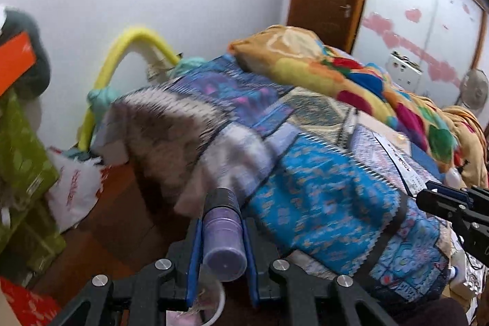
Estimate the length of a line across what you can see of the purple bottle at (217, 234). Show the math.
Physical size ~ 2.1 cm
Endpoints: (202, 236), (243, 233)
Apparent size = sqrt((243 - 202)**2 + (236 - 233)**2) = 41 px
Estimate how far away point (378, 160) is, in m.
0.369
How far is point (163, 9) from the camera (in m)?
0.902
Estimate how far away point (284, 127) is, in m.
0.415
